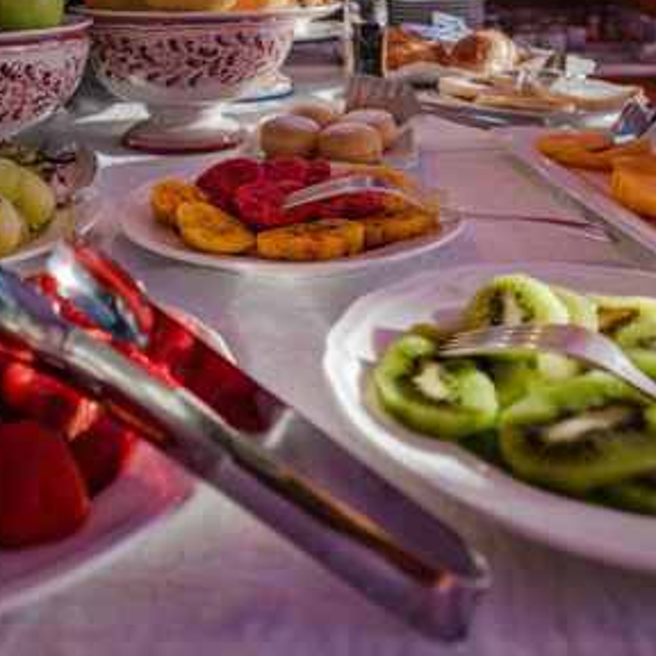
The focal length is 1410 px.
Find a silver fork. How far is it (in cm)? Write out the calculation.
Position in the image: (429, 203)
Opposite edges: (288, 194), (607, 231)
Size in pixels = √((607 − 288)² + (231 − 194)²) = 321 px
Real size ≈ 20.6 cm
Distance = focal length × real size / size in pixels = 1410 × 20.6 / 321 = 90.5 cm
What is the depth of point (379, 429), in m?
0.615
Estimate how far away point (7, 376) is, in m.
0.616
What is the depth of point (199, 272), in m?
0.850
